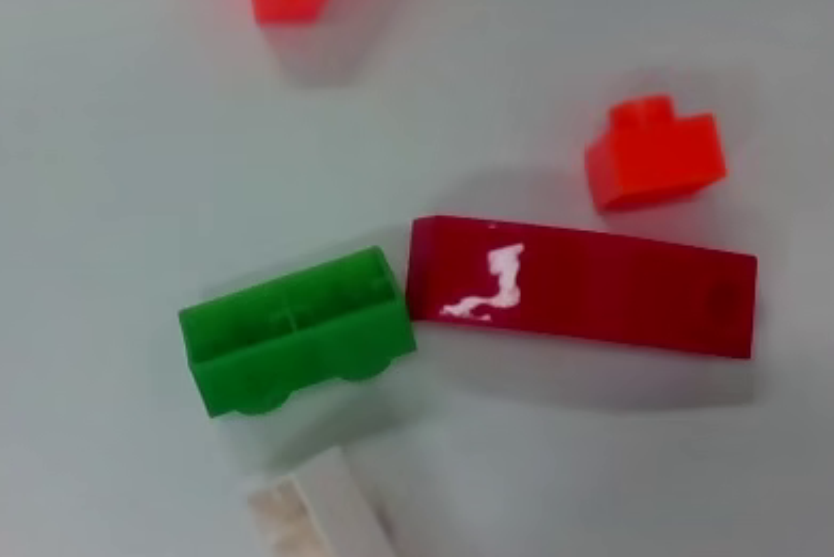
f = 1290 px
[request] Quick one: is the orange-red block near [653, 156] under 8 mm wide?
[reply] No
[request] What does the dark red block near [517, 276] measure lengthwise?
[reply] Approx. 48 mm
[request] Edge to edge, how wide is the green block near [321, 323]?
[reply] Approx. 16 mm
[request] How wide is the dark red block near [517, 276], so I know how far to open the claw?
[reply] Approx. 15 mm
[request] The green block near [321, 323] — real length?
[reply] Approx. 30 mm
